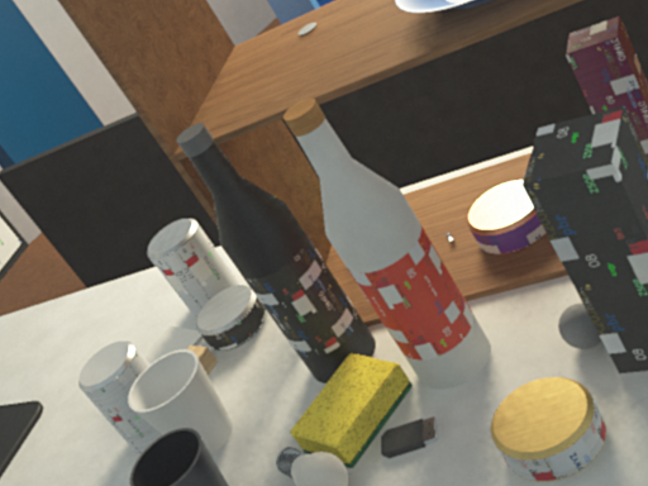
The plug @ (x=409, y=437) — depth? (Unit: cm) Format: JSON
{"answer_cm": 90}
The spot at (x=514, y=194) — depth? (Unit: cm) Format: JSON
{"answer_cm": 105}
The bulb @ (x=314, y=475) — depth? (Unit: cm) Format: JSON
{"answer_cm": 87}
